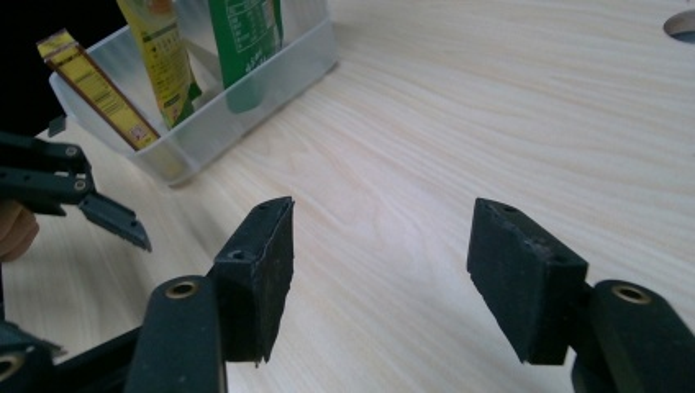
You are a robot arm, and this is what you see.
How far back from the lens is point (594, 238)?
I'd estimate 0.186 m.
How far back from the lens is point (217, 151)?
I'd estimate 0.320 m.
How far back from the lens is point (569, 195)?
I'd estimate 0.205 m.
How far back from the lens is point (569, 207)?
I'd estimate 0.201 m.
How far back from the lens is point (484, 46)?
I'd estimate 0.320 m.
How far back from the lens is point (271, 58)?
I'd estimate 0.306 m.
